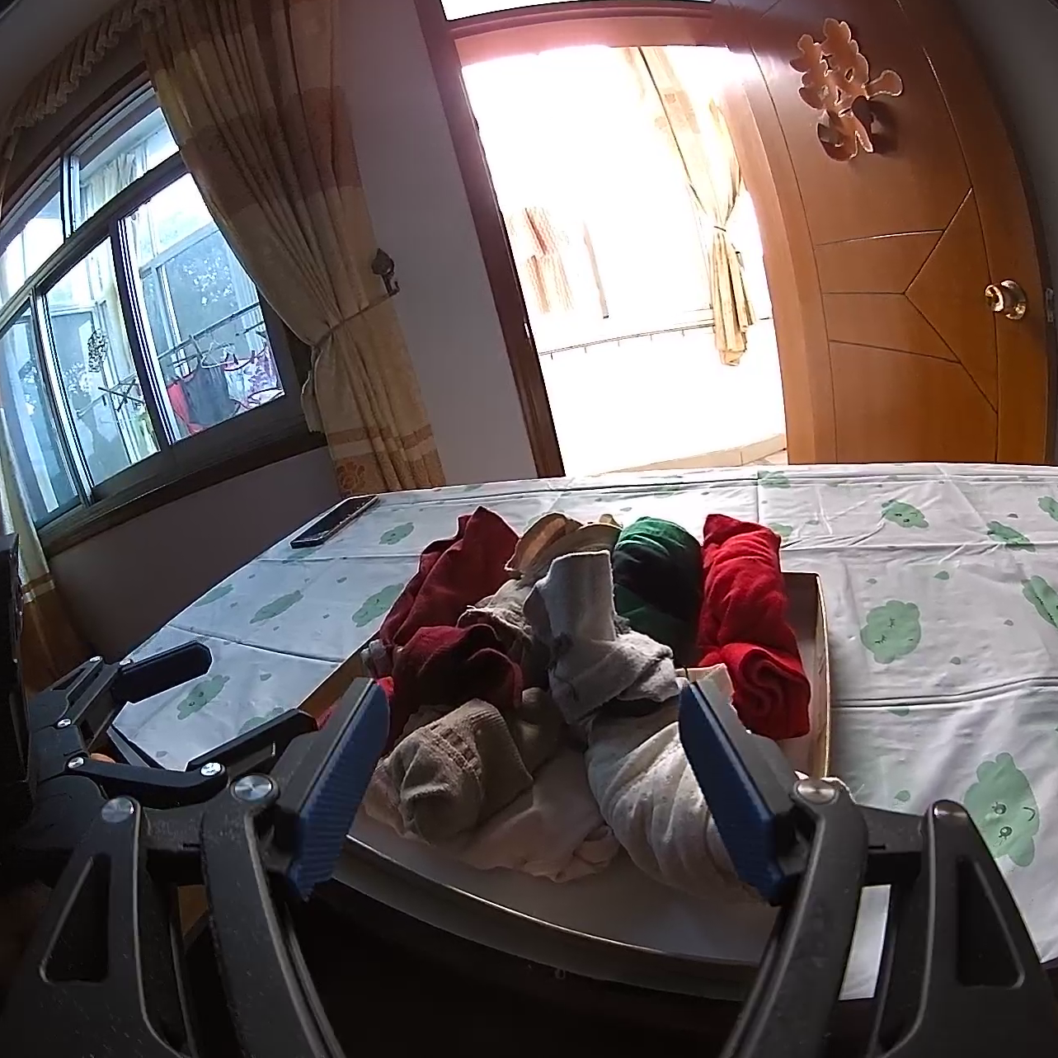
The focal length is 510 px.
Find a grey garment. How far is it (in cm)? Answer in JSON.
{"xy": [600, 661], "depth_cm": 20.7}
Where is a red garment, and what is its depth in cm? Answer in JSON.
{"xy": [747, 632], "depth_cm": 24.4}
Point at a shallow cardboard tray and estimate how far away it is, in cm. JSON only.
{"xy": [618, 925], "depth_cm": 16.3}
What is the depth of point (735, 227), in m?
2.221
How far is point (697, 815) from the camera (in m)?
0.138
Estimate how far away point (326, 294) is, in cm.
102.9
